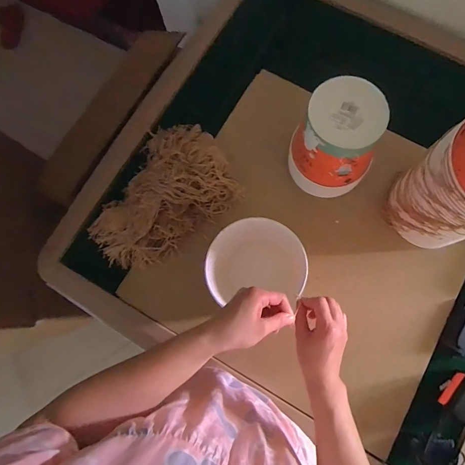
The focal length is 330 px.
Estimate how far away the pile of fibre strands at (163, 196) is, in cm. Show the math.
Edges: (96, 244), (219, 148)
True size: about 31.0 cm
Size in pixels = sqrt((219 - 96)^2 + (244 - 148)^2) = 156 px
Distance from the camera = focal length * true size / size in pixels = 330 * 31.0 / 156 = 65.6 cm
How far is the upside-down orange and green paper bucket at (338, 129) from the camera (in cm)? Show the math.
Edges: (365, 79), (310, 195)
True size: about 24.2 cm
Size in pixels = sqrt((365 - 310)^2 + (195 - 79)^2) = 128 px
Distance from the camera = focal length * true size / size in pixels = 330 * 24.2 / 128 = 62.4 cm
